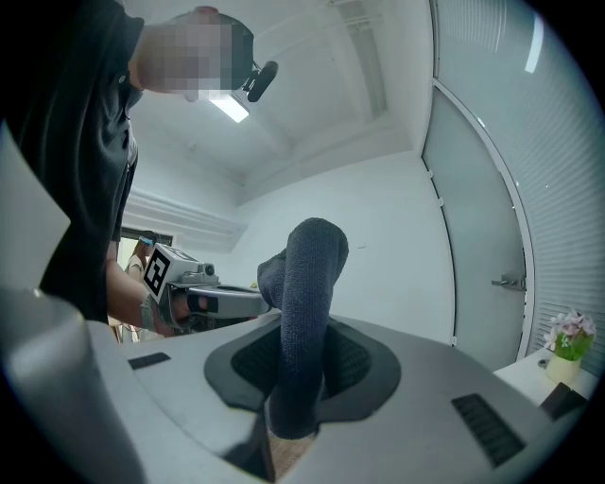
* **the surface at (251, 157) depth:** 2.50 meters
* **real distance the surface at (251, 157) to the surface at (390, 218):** 2.67 meters
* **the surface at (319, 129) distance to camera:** 2.16 meters
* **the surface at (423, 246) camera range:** 1.21 meters
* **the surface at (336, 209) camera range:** 1.75 meters
